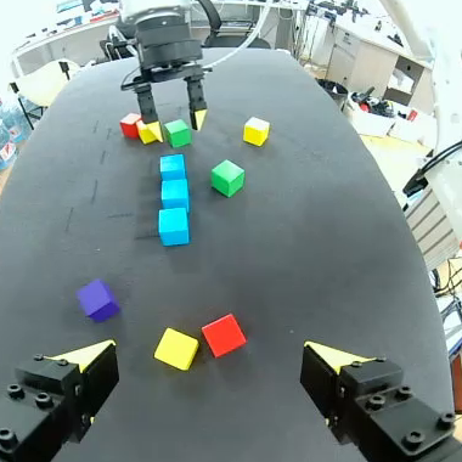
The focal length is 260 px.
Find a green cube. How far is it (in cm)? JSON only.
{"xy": [227, 176], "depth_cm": 30.1}
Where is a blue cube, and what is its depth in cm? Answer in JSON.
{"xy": [174, 221], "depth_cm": 27.4}
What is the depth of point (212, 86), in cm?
46.8
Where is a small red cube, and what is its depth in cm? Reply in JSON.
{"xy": [223, 334], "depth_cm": 21.9}
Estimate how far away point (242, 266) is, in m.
0.28
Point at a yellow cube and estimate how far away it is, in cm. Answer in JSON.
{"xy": [176, 349], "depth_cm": 21.2}
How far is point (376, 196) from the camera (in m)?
0.33
